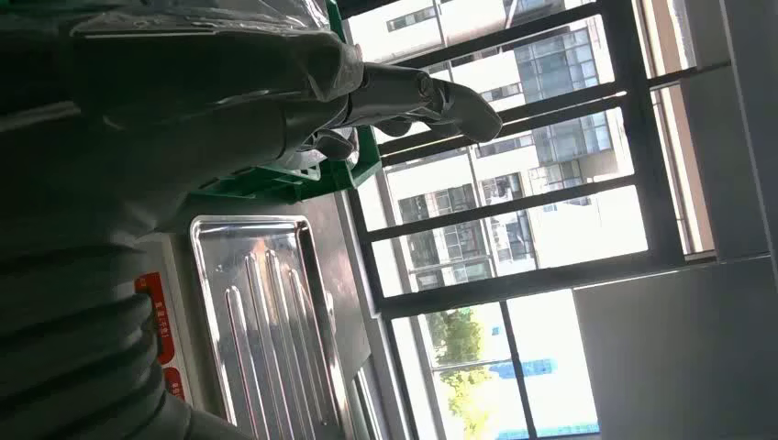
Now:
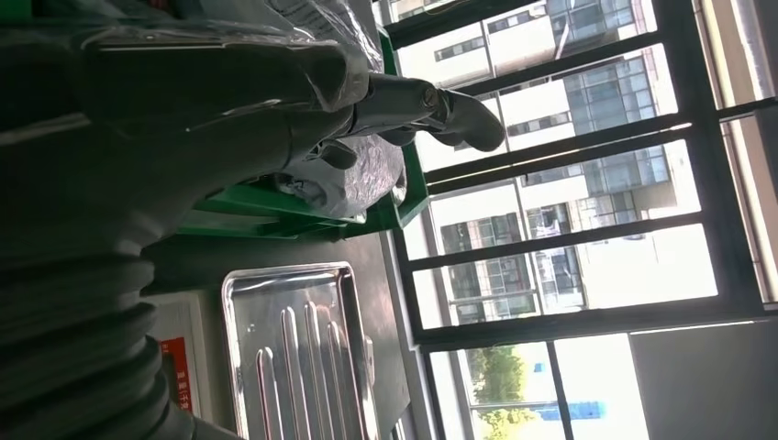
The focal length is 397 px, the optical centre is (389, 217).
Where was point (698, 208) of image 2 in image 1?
[632, 171]
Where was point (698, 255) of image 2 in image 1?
[633, 215]
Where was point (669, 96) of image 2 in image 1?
[607, 66]
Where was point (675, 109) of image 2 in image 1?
[612, 78]
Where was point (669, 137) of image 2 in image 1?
[606, 106]
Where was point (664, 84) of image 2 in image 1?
[604, 55]
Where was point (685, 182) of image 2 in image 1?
[623, 149]
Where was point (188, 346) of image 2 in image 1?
[163, 281]
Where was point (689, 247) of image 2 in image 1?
[625, 208]
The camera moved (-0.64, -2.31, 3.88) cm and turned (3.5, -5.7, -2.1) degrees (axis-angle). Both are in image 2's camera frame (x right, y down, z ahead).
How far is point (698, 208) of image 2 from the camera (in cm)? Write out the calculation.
Match in image 1: (632, 171)
Lens distortion: small
Without the rotation = (632, 171) rotated by (-3.5, 5.7, 2.1) degrees = (690, 203)
Disparity in x = 690 − 698 = -8 px, too small to triangulate
Depth ≈ 185.9 cm
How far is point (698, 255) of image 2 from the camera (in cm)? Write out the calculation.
Match in image 1: (633, 215)
Lens distortion: small
Without the rotation = (633, 215) rotated by (-3.5, 5.7, 2.1) degrees = (691, 250)
Disparity in x = 691 − 698 = -7 px, too small to triangulate
Depth ≈ 187.2 cm
